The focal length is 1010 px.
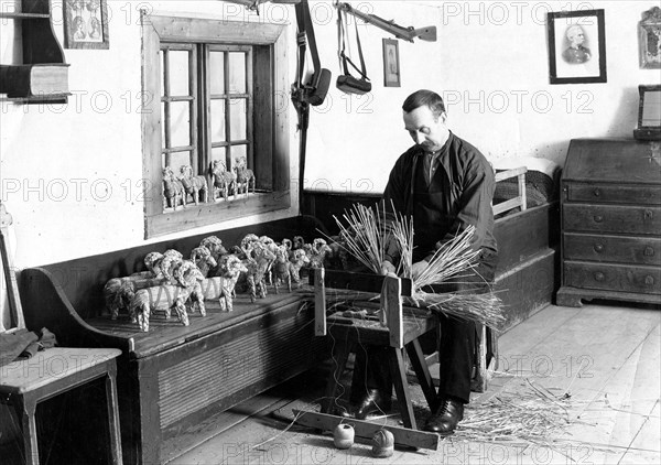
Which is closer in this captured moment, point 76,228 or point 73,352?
point 73,352

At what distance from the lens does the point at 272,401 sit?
19.1 feet

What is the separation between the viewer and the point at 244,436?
5242 millimetres

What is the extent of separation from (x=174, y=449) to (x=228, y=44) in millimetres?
2678

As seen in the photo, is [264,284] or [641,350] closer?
[264,284]

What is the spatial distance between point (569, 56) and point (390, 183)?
3563mm

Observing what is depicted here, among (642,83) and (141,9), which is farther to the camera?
(642,83)

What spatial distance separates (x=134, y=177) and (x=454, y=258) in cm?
180

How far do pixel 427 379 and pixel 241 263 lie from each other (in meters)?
1.18

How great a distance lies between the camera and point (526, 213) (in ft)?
25.5

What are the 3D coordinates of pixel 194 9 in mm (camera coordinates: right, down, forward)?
(-795, -1303, 5883)

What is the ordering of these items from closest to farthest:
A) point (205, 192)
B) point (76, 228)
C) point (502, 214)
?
point (76, 228)
point (205, 192)
point (502, 214)

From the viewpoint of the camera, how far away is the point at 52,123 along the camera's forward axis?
496cm

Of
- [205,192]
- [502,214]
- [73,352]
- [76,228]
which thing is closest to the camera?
[73,352]

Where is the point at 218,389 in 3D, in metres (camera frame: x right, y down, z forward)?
(-0.56, 0.78, 5.04)

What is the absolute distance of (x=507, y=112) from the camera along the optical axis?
9.14m

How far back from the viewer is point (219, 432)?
531 centimetres

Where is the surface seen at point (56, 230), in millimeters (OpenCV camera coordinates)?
(-1375, -8, 5059)

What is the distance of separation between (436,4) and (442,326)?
14.7ft

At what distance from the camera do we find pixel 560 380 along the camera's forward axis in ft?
20.1

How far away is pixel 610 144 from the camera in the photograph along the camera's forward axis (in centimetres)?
829

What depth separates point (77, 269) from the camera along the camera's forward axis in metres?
5.12

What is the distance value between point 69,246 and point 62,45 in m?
1.01
